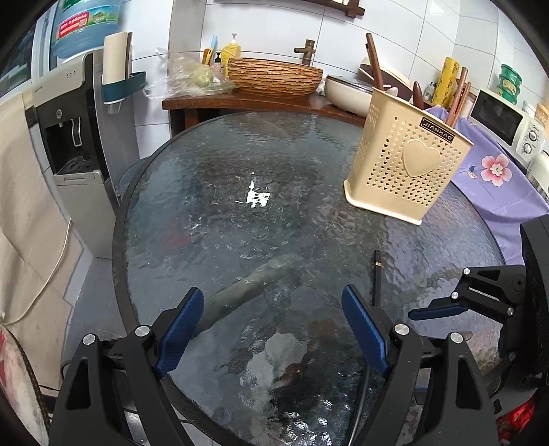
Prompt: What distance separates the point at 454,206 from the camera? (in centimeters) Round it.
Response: 36 centimeters.

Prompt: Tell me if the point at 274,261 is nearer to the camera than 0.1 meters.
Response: No.

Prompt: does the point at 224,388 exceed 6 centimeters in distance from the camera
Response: Yes.

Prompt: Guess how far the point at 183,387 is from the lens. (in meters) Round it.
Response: 0.11 meters.

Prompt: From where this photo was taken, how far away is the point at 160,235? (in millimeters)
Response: 197 millimeters.

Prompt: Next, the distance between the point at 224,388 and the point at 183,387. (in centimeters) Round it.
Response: 3 centimeters.

